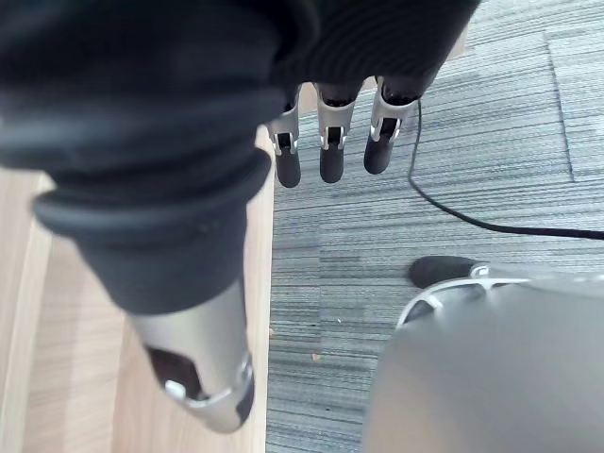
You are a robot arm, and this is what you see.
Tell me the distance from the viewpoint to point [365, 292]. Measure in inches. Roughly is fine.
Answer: About 23 in.
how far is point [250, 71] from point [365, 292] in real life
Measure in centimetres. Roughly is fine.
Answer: About 56 cm.
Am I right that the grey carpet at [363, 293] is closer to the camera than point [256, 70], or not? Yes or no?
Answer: No.
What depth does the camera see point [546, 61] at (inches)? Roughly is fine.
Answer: About 21 in.
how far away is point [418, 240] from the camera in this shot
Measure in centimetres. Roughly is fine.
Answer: About 55 cm.
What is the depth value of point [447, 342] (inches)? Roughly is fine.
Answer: About 7 in.
